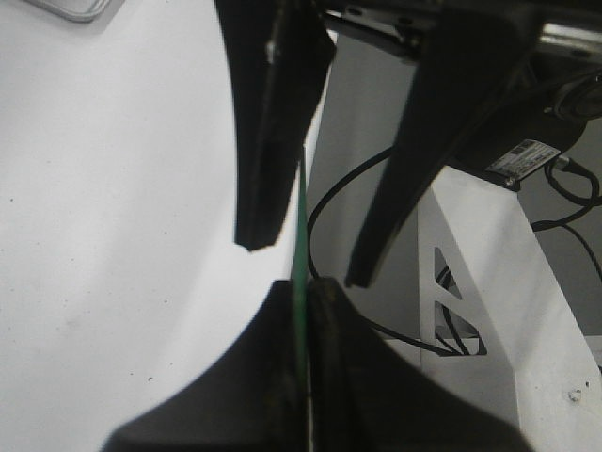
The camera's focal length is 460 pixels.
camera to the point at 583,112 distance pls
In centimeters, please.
34.3

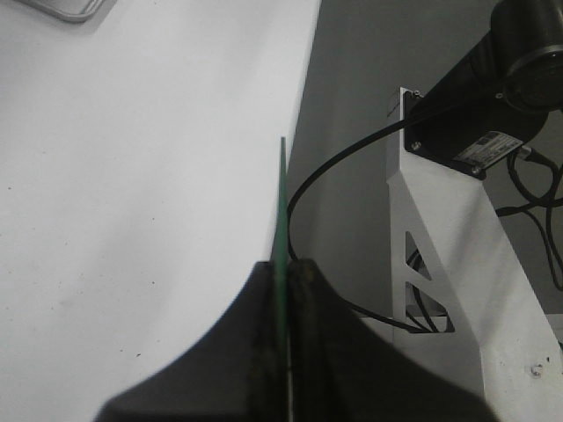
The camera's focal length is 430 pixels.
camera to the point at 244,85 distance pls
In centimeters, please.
37.2

